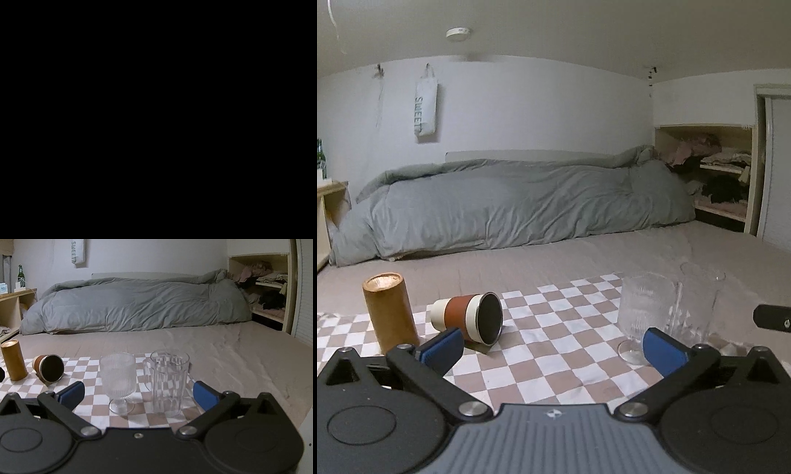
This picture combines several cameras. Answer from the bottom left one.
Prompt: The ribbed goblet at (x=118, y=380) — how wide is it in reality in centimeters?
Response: 6.8

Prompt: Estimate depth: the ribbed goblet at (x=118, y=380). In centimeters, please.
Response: 31.1

